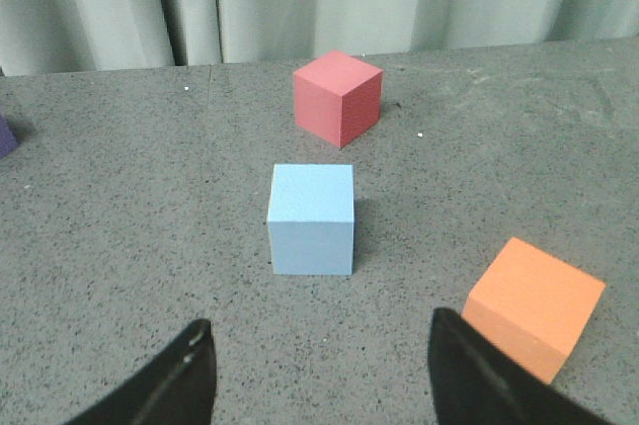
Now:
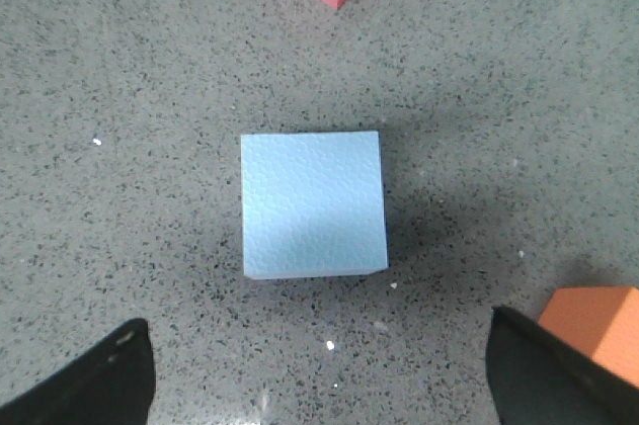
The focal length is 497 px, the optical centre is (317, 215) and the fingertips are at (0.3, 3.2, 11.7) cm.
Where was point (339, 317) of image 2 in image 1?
[330, 299]
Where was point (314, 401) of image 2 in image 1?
[307, 349]
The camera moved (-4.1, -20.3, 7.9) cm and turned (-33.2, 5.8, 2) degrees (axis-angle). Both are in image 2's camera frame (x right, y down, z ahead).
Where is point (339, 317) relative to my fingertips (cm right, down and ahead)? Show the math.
Match in image 1: (330, 299)
Lens distortion: small
Corrected for the turn = (330, 299) rotated by (33.2, -5.8, -2) degrees = (275, -2)
Disparity in y = -2 − 317 = -319 px
Pixels from centre = -2 − 215 = -217 px
Depth = (focal length × move down − pixels from centre × move ahead) ÷ disparity = (497 × (-20.3) − (-217) × 7.9) ÷ (-319) = (-10089.1 − (-1714.3)) ÷ (-319) = -8374.8 ÷ (-319) = 26.3 cm
Right of the camera = (x − centre x) × depth ÷ focal length = (339 − 317) × 26.3 ÷ 497 = 1.2 cm
Down from the camera = (y − centre y) × depth ÷ focal length = (317 − 215) × 26.3 ÷ 497 = 5.4 cm
From the fingertips = (right, down, depth) − fingertips = (1.2, 5.4, 26.3) − (0.3, 3.2, 11.7) = (0.9, 2.2, 14.6) cm
Would closing now pinch that exact spot? no
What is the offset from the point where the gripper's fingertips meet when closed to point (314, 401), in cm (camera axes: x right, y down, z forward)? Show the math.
Match in image 1: (307, 349)
Lens distortion: small
Corrected for the turn = (307, 349) rotated by (33.2, -5.8, -2) degrees = (254, 53)
Disparity in y = 53 − 401 = -348 px
Pixels from centre = 53 − 215 = -162 px
Depth = (focal length × move down − pixels from centre × move ahead) ÷ disparity = (497 × (-20.3) − (-162) × 7.9) ÷ (-348) = (-10089.1 − (-1279.8)) ÷ (-348) = -8809.3 ÷ (-348) = 25.3 cm
Right of the camera = (x − centre x) × depth ÷ focal length = (314 − 317) × 25.3 ÷ 497 = -0.2 cm
Down from the camera = (y − centre y) × depth ÷ focal length = (401 − 215) × 25.3 ÷ 497 = 9.5 cm
From the fingertips = (right, down, depth) − fingertips = (-0.2, 9.5, 25.3) − (0.3, 3.2, 11.7) = (-0.5, 6.3, 13.6) cm
Would closing now pinch that exact spot? no
